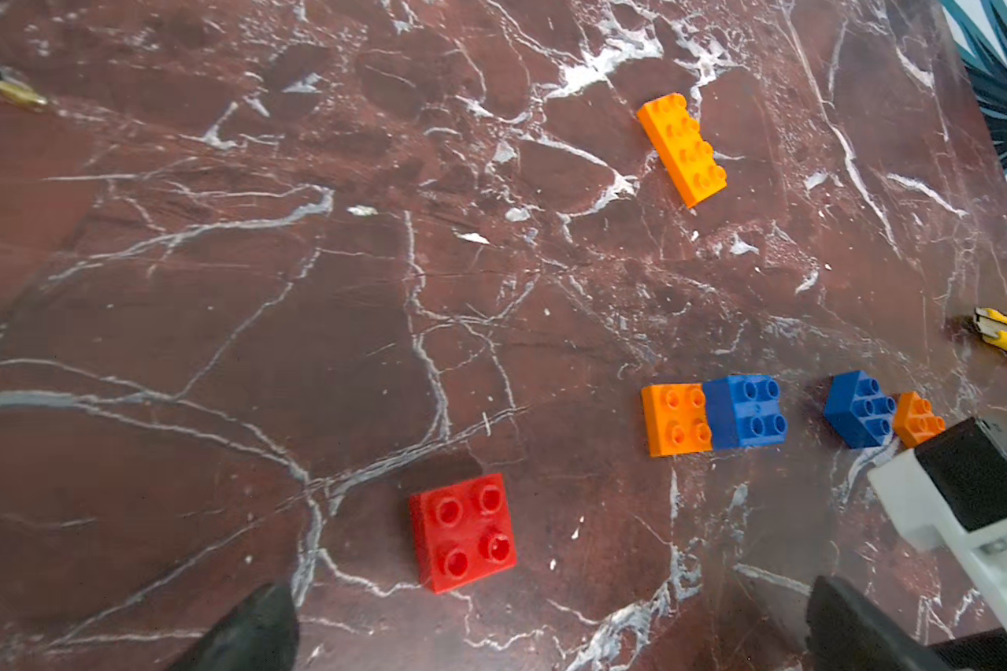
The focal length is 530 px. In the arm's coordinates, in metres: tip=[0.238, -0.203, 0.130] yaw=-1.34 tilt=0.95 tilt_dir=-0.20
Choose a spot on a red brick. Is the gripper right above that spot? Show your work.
Red brick: at (462, 531)
Spot straight below the gripper: (383, 560)
Gap right in the image ≈ 0.022 m
Gap up in the image ≈ 0.009 m
Image right, in the arm's axes = (cos(yaw), sin(yaw)) = (cos(-1.34), sin(-1.34)) = (0.229, -0.973)
Image up, in the arm's axes = (-sin(yaw), cos(yaw)) = (0.973, 0.229)
Move = gap right * image right + gap up * image up = 0.022 * (0.229, -0.973) + 0.009 * (0.973, 0.229) = (0.014, -0.019) m
Target = tip + move = (0.238, -0.203) + (0.014, -0.019) = (0.252, -0.222) m
Distance to move = sqrt(0.014^2 + (-0.019)^2) = 0.024 m
Lined up (within 0.02 m)? 0.024 >= 0.02, so no
